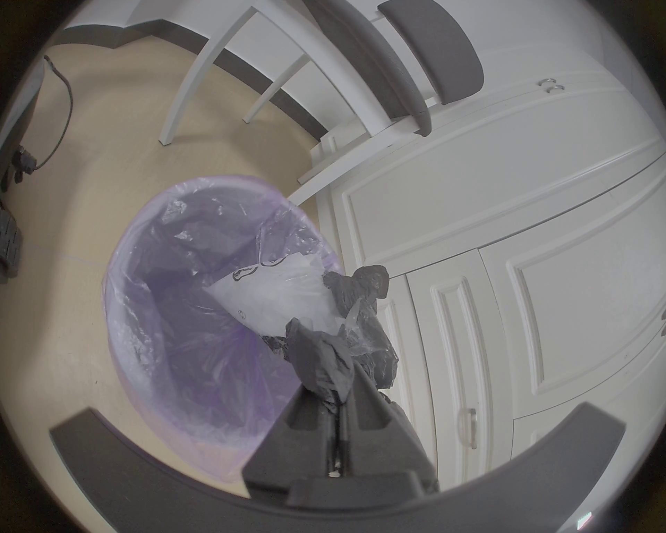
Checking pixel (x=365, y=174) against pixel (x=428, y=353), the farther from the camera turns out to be pixel (x=365, y=174).
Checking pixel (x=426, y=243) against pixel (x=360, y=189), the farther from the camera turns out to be pixel (x=360, y=189).
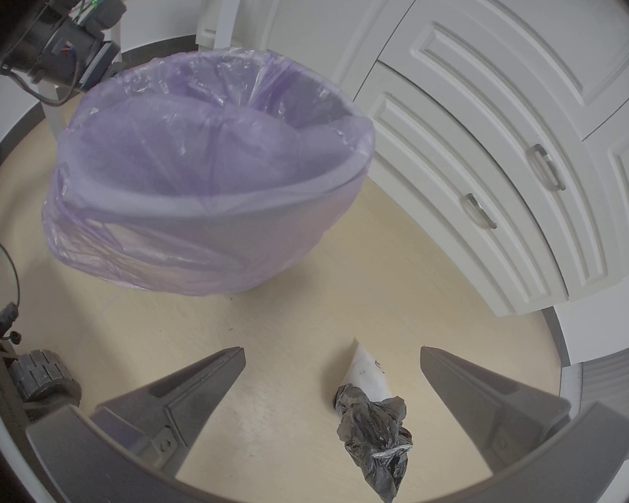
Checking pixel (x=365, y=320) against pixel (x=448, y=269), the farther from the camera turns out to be pixel (x=448, y=269).
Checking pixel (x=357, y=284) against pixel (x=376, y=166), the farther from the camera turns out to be pixel (x=376, y=166).
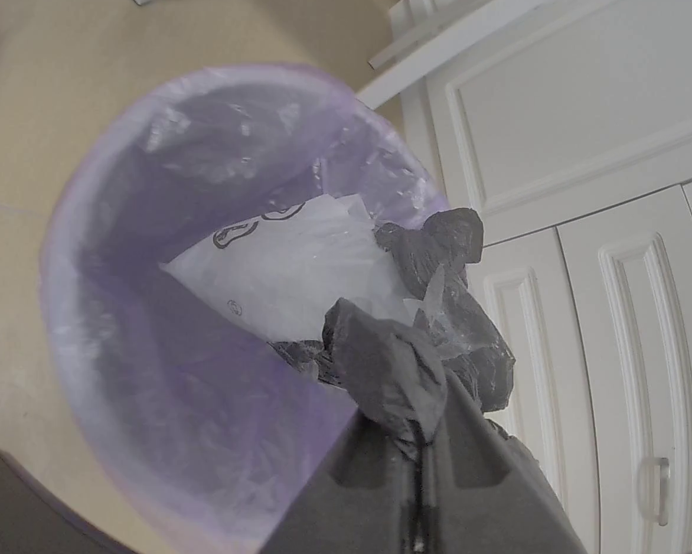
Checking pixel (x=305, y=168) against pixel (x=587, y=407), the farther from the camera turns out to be pixel (x=587, y=407).
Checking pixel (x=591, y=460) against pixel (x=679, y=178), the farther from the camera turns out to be pixel (x=591, y=460).
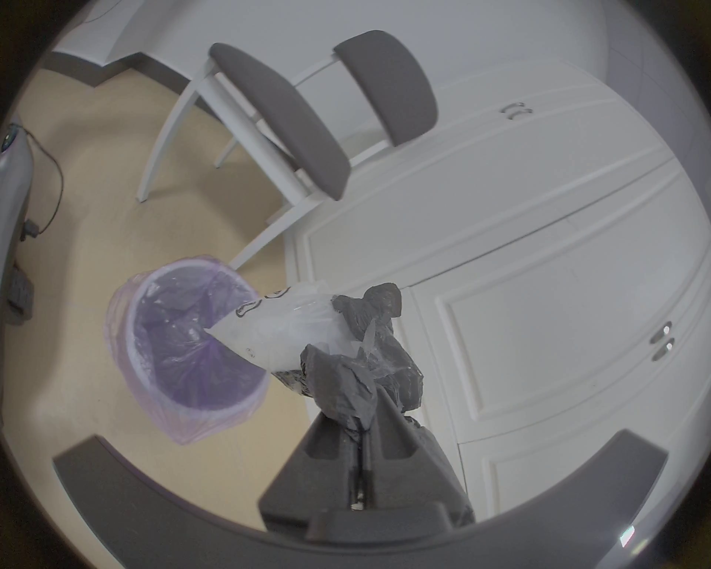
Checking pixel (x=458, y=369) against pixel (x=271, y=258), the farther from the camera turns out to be pixel (x=271, y=258).
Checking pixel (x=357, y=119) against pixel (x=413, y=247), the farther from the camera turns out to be pixel (x=357, y=119).
